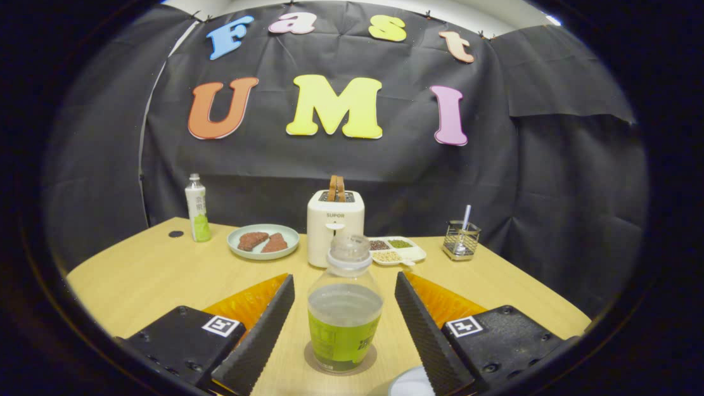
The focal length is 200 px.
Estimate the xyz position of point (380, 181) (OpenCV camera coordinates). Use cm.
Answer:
(9.8, -6.5, 69.8)

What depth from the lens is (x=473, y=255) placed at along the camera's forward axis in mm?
506

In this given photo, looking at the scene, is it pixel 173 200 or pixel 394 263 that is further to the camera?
pixel 173 200

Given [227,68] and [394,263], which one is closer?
[394,263]

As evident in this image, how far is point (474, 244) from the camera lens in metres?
0.471

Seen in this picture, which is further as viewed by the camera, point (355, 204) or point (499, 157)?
point (499, 157)

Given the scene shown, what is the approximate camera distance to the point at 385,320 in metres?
0.263

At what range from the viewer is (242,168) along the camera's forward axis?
63.8 cm

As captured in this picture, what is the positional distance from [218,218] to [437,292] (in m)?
0.777

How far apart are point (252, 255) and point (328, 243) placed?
0.179 meters

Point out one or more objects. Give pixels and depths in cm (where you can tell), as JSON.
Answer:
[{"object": "cup", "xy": [410, 390]}, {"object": "coaster", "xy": [341, 371]}, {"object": "bottle", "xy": [345, 308], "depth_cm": 12.1}]

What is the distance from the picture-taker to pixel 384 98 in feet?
2.185

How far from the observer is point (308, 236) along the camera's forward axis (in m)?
0.421

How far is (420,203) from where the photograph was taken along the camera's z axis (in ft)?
2.388

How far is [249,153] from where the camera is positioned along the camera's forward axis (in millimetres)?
636

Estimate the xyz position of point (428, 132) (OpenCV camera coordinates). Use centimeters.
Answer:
(28.9, -27.8, 69.1)

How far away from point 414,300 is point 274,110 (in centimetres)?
74.9

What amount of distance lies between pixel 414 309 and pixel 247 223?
70.8cm
